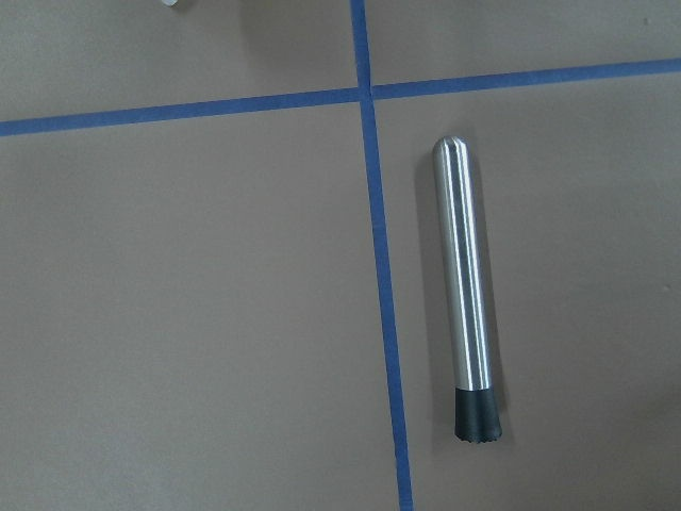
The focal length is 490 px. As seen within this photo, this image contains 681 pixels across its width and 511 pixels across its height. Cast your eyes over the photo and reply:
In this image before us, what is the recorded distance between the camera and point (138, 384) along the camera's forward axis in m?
0.350

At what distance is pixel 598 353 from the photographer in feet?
1.184

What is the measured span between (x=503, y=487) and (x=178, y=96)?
1.196ft

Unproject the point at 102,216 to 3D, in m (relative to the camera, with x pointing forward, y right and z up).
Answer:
(0.345, -0.166, 0.029)

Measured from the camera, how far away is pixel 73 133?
0.342 meters

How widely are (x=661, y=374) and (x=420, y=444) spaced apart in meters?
0.185

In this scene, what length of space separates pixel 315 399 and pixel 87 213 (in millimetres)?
207

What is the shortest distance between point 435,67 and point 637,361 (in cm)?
25.9

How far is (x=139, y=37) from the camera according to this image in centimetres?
34.1

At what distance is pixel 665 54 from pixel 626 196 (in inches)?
4.13

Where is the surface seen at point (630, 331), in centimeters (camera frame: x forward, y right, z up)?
(36.1, 21.1, -5.3)

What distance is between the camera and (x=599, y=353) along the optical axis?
0.361 metres

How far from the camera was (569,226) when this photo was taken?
356mm

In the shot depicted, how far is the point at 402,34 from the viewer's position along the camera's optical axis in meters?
0.347

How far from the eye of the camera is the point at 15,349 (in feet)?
1.137

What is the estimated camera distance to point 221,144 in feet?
1.134

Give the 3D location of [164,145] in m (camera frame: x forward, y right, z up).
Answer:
(0.344, -0.123, 0.079)

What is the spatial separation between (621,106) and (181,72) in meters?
0.313
